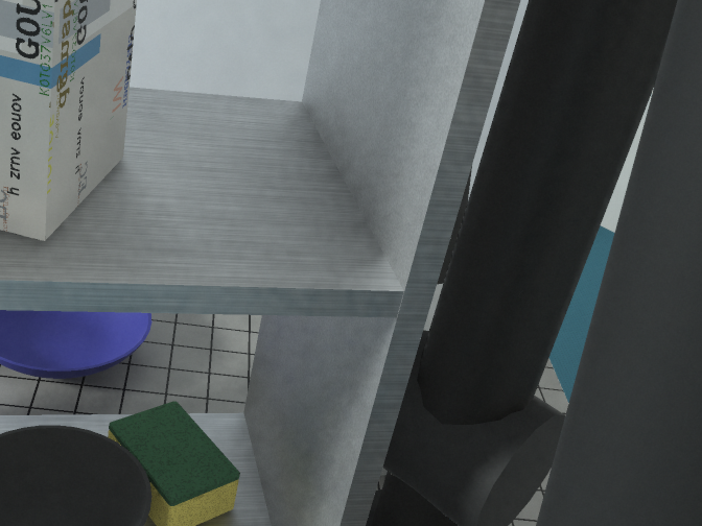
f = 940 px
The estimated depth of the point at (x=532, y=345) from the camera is 0.547 meters.
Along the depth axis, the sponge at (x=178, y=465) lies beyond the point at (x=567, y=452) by 0.316 meters.
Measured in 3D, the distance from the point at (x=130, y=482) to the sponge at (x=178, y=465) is 0.036 meters.
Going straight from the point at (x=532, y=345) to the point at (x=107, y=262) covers 0.251 meters.
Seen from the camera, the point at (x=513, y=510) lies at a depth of 0.618 meters.
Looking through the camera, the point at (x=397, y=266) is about 0.471 meters away.
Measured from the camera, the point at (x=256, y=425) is 0.748 meters away.
